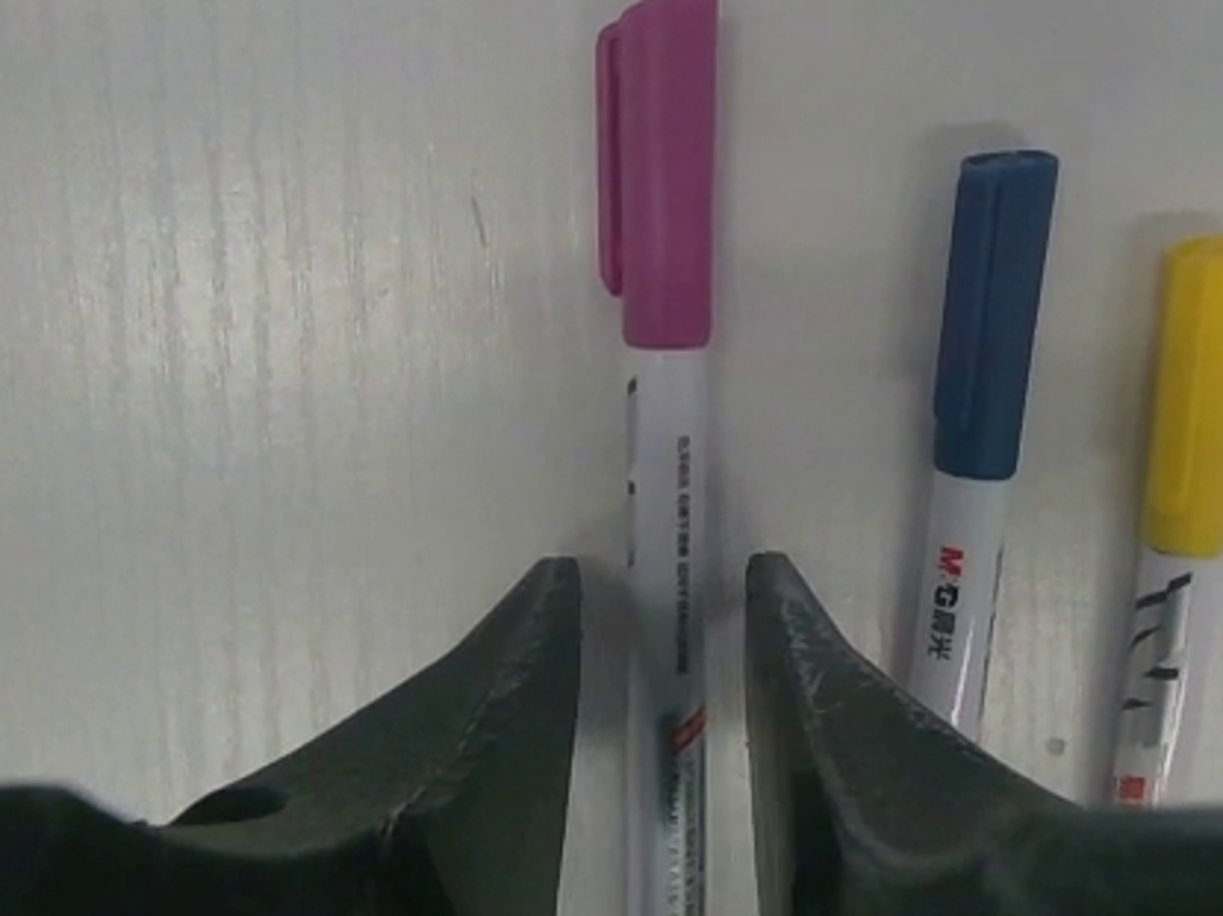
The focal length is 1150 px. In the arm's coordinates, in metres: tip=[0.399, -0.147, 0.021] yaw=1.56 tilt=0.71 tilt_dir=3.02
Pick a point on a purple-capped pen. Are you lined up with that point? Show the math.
Purple-capped pen: pixel (658, 558)
Where the gripper would land if lowered straight down: (661, 579)
Offset right in the picture ≈ 0.000 m
Offset up in the picture ≈ 0.003 m
Picture right, in the arm's axes = (cos(yaw), sin(yaw)) = (cos(1.56), sin(1.56)) = (0.011, 1.000)
Picture up, in the arm's axes = (-sin(yaw), cos(yaw)) = (-1.000, 0.011)
Move = offset right × picture right + offset up × picture up = 0.000 × (0.011, 1.000) + 0.003 × (-1.000, 0.011) = (-0.003, 0.000) m
Goal = tip + move = (0.399, -0.147) + (-0.003, 0.000) = (0.396, -0.147) m
Distance to move = √((-0.003)² + 0.000²) = 0.003 m
Lined up (within 0.02 m)? 0.003 < 0.02, so yes
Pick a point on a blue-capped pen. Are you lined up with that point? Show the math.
Blue-capped pen: pixel (976, 437)
Where the gripper would land if lowered straight down: (661, 579)
Offset right in the picture ≈ 0.040 m
Offset up in the picture ≈ 0.018 m
Picture right, in the arm's axes = (cos(yaw), sin(yaw)) = (cos(1.56), sin(1.56)) = (0.011, 1.000)
Picture up, in the arm's axes = (-sin(yaw), cos(yaw)) = (-1.000, 0.011)
Move = offset right × picture right + offset up × picture up = 0.040 × (0.011, 1.000) + 0.018 × (-1.000, 0.011) = (-0.018, 0.040) m
Goal = tip + move = (0.399, -0.147) + (-0.018, 0.040) = (0.381, -0.107) m
Distance to move = √((-0.018)² + 0.040²) = 0.044 m
Lined up (within 0.02 m)? 0.044 ≥ 0.02, so no
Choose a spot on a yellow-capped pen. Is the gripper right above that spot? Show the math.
Yellow-capped pen: pixel (1183, 499)
Where the gripper would land if lowered straight down: (661, 579)
Offset right in the picture ≈ 0.068 m
Offset up in the picture ≈ 0.010 m
Picture right, in the arm's axes = (cos(yaw), sin(yaw)) = (cos(1.56), sin(1.56)) = (0.011, 1.000)
Picture up, in the arm's axes = (-sin(yaw), cos(yaw)) = (-1.000, 0.011)
Move = offset right × picture right + offset up × picture up = 0.068 × (0.011, 1.000) + 0.010 × (-1.000, 0.011) = (-0.009, 0.068) m
Goal = tip + move = (0.399, -0.147) + (-0.009, 0.068) = (0.390, -0.079) m
Distance to move = √((-0.009)² + 0.068²) = 0.069 m
Lined up (within 0.02 m)? 0.069 ≥ 0.02, so no
